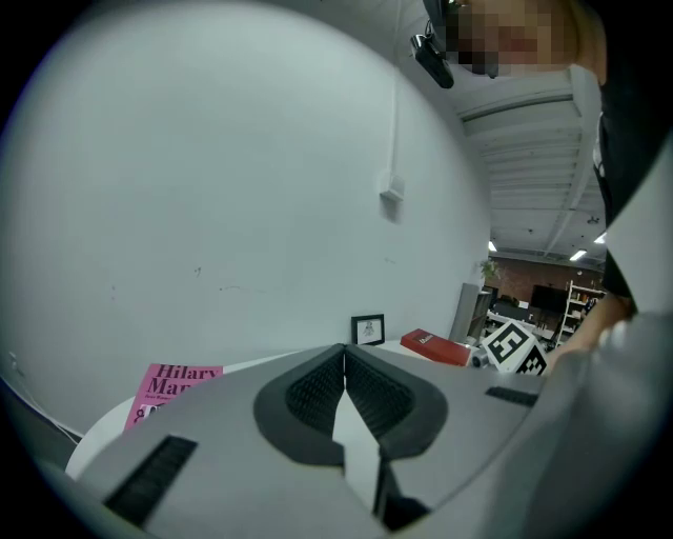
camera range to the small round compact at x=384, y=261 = not visible
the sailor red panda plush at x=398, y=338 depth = sailor red panda plush not found
